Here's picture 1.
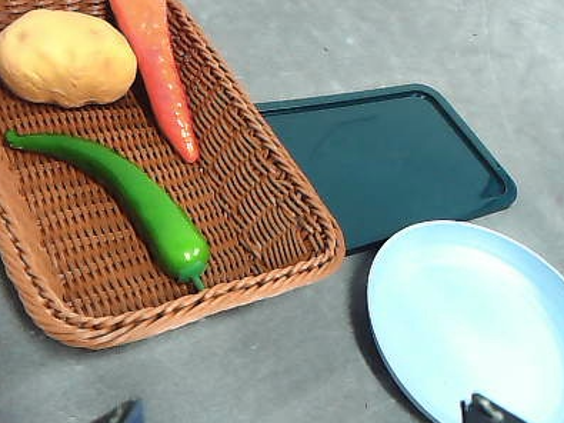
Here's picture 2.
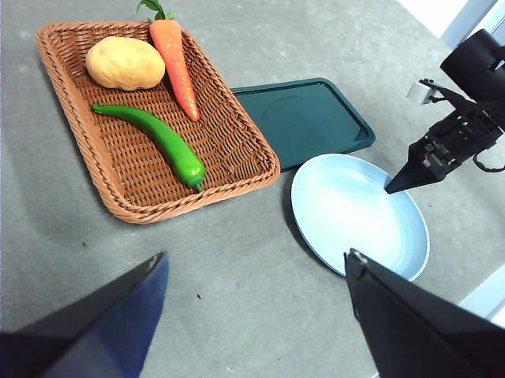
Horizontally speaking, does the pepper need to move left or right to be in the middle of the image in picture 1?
Right.

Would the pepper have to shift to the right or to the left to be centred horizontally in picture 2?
Right.

